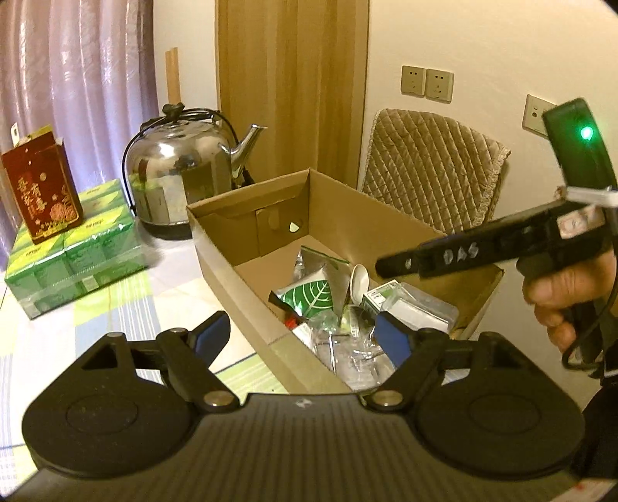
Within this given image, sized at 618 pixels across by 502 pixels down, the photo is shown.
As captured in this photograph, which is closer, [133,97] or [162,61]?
[162,61]

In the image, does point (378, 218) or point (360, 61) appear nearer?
point (378, 218)

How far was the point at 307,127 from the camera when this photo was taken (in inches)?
30.35

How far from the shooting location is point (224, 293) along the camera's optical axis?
1.081ft

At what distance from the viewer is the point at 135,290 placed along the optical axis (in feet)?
1.309

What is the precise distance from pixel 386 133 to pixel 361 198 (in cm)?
49.6

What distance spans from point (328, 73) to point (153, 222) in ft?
2.024

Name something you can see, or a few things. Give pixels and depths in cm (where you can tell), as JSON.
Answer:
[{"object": "table", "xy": [155, 294], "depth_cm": 39.7}, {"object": "cardboard box", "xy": [239, 294]}, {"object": "white spoon", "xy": [358, 278], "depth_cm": 40.7}, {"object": "clear plastic packet", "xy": [348, 351]}, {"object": "kettle", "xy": [178, 174], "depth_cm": 47.2}, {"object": "leaf-print pouch", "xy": [309, 297], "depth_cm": 30.7}]

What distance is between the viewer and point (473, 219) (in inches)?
24.61

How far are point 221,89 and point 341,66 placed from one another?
0.386 metres

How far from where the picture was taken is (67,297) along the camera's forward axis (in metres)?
0.349

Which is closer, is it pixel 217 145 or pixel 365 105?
pixel 217 145

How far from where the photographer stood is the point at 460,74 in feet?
1.874

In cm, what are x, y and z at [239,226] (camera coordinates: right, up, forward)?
(-9.6, 2.9, 41.9)

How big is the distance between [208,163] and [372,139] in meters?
0.527

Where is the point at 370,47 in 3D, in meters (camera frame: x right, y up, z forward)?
(0.212, 0.634, 0.743)

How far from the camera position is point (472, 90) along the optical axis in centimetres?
56.5

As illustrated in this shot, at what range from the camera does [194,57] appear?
62.0cm
